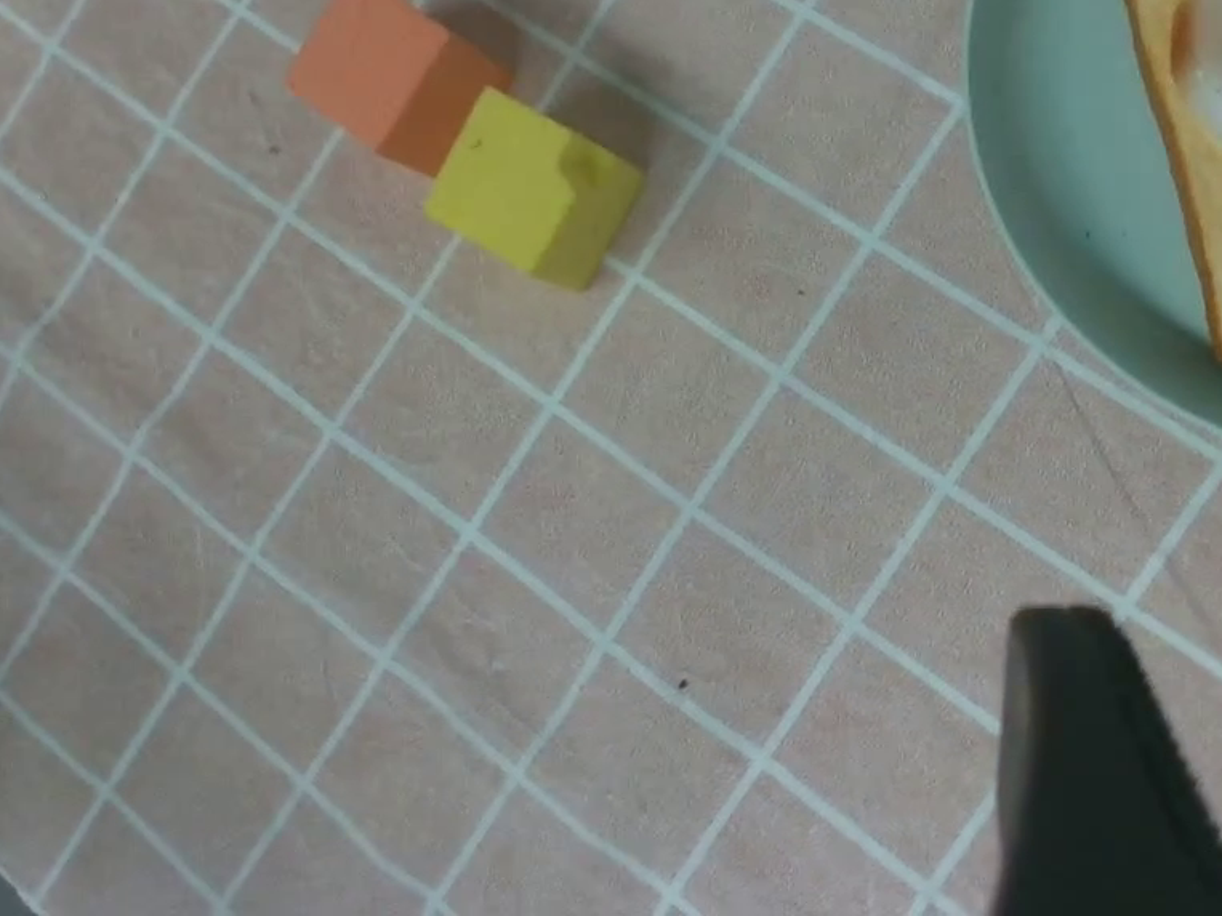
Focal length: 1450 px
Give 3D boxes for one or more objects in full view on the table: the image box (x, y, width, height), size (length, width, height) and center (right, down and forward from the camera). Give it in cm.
1. yellow cube: [426, 88, 218, 202], [3.8, 3.4, 3.6], [-1.6, -6.5, 36.1] cm

